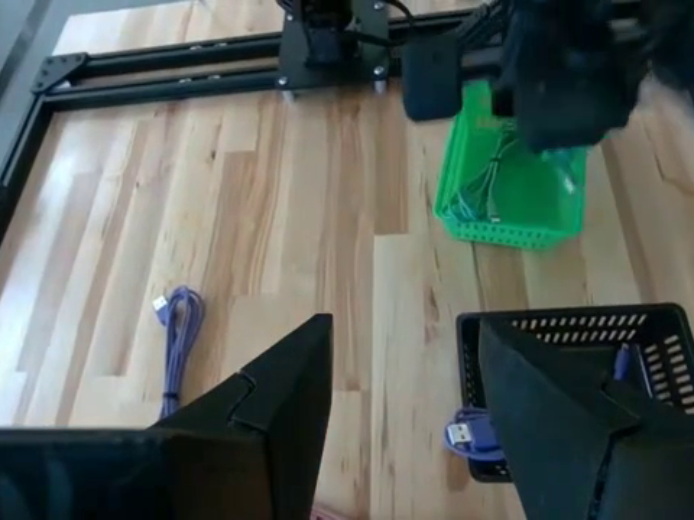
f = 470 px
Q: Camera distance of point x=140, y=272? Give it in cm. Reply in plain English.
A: Looks like 48.2 centimetres.
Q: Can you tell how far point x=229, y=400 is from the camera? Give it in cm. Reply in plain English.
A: Around 6.7 centimetres.
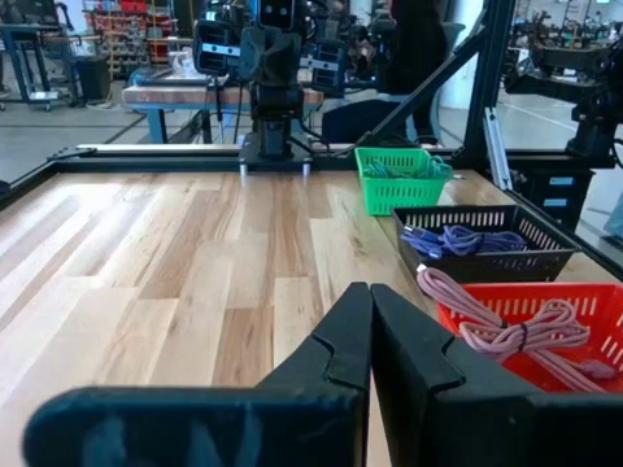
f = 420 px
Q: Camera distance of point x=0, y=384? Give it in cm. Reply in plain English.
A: Looks like 30.9 centimetres.
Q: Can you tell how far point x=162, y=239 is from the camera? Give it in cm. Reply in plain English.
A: Around 51.5 centimetres.
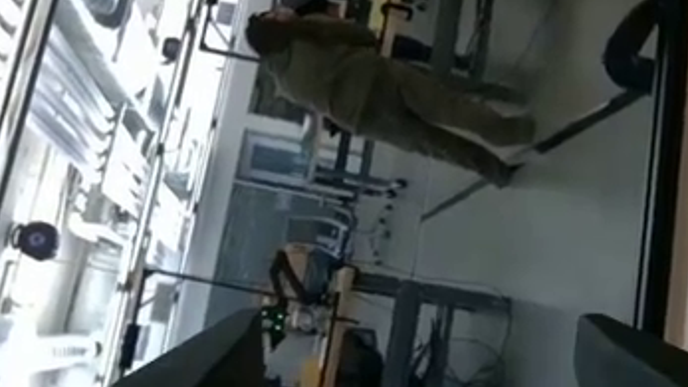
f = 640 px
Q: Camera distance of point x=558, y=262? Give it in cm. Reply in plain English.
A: Looks like 281.4 centimetres.
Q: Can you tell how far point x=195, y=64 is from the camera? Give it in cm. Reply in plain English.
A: Around 444.1 centimetres.
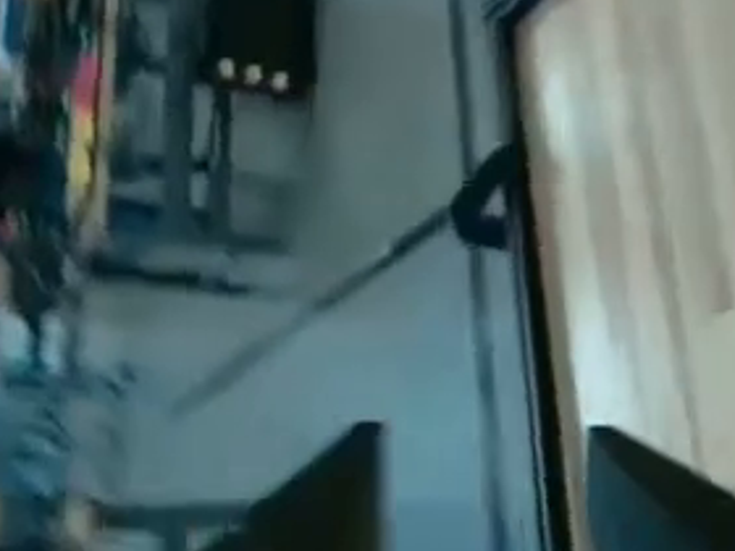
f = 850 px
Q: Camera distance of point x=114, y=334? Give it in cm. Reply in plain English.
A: Looks like 364.2 centimetres.
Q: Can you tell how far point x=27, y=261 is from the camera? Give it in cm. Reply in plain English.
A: Around 348.9 centimetres.
